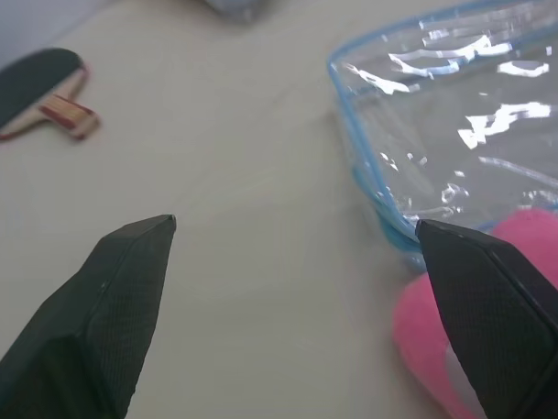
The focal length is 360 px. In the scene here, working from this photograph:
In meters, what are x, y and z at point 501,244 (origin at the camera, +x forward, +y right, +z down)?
(0.075, 0.046, 0.007)

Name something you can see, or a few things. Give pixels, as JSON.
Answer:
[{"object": "table tennis paddle", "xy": [36, 100]}]

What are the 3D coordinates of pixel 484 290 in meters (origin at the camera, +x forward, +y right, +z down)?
(0.072, 0.041, 0.016)

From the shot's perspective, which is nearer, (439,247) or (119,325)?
(119,325)

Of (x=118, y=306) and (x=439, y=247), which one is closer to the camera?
(x=118, y=306)

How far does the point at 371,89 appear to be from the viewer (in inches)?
11.89

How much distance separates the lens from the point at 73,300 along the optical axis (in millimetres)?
60

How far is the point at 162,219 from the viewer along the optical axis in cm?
9.4

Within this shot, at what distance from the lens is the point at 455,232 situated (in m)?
0.084

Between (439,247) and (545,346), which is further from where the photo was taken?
(439,247)

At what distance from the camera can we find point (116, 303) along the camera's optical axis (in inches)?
2.56

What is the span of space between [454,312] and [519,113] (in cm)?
22.9

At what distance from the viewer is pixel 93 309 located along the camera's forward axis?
0.193 feet

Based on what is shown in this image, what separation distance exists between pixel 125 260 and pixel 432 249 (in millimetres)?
74

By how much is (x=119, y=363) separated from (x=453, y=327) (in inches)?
2.83

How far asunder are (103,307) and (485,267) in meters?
0.072

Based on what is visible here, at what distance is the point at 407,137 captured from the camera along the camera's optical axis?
0.259 metres

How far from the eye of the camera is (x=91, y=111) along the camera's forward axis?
420 mm
